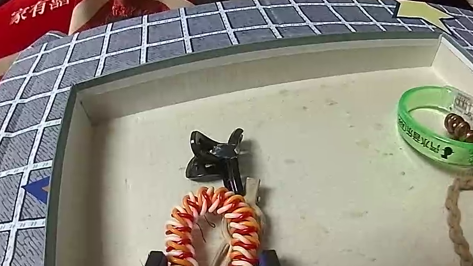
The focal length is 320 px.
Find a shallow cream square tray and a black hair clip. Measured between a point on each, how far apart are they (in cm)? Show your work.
Shallow cream square tray: pixel (352, 201), depth: about 14.6 cm
Black hair clip: pixel (215, 160), depth: about 15.0 cm
Difference in the image plane: about 7.1 cm
Depth difference = 15.0 - 14.6 = 0.4 cm
Straight-line distance = sqrt(difference in the image plane^2 + depth difference^2) = sqrt(7.1^2 + 0.4^2) = 7.1 cm
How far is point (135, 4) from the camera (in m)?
0.67
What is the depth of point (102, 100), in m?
0.19
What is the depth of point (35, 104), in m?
0.23
